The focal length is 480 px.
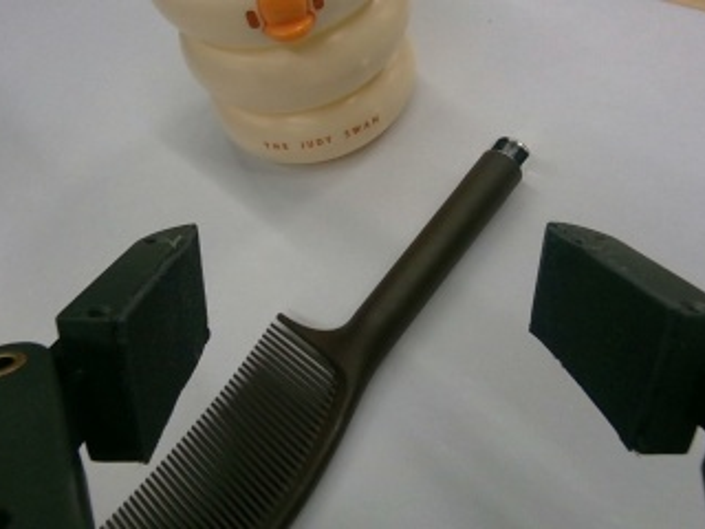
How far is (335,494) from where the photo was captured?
15.9 cm

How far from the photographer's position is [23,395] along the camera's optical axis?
61 mm

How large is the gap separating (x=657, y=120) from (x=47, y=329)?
286mm

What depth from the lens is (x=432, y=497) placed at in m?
0.154

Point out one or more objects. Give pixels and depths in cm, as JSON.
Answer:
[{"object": "cream holder", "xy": [296, 82], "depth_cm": 18.5}]

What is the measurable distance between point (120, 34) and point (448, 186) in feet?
0.851

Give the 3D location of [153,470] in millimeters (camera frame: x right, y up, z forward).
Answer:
(-73, -75, 171)

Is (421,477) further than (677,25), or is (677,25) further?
(677,25)

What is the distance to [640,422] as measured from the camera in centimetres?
7.9

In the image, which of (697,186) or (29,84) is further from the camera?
(29,84)

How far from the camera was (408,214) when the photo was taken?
0.210 metres

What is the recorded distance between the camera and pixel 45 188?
0.842ft

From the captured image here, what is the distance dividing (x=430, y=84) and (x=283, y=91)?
93 millimetres

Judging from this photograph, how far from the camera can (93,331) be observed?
6.8 cm

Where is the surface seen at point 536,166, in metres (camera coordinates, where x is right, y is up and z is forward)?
(0.080, 0.043, 0.211)

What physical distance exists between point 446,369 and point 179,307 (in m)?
0.111

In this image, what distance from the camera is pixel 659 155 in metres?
0.203

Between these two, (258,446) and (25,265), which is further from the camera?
(25,265)
